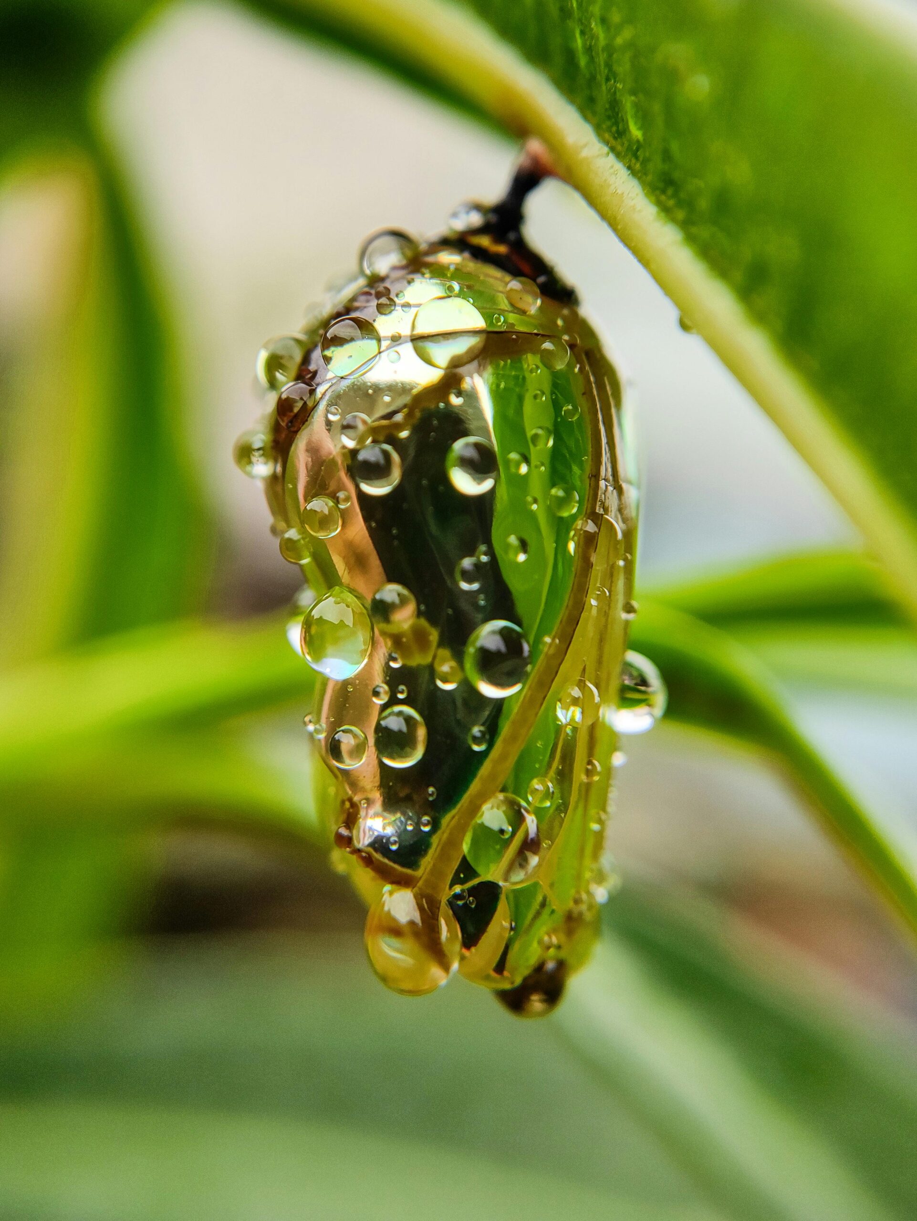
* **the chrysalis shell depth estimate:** 1.5 in
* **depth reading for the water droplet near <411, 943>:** 1.6 in
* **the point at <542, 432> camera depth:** 1.5 in
